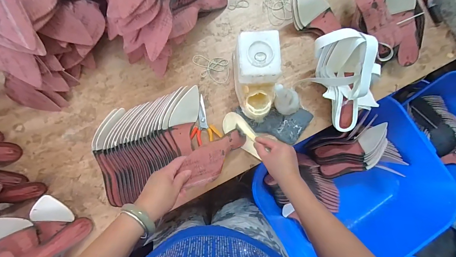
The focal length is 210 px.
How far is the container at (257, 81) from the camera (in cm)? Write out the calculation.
Edges: (254, 31), (259, 121)
Real span ~ 23.5 cm
Apparent span = sqrt((259 - 254)**2 + (121 - 31)**2) = 90 px
Distance from the camera = focal length * real span / apparent span = 210 * 23.5 / 90 = 54.8 cm
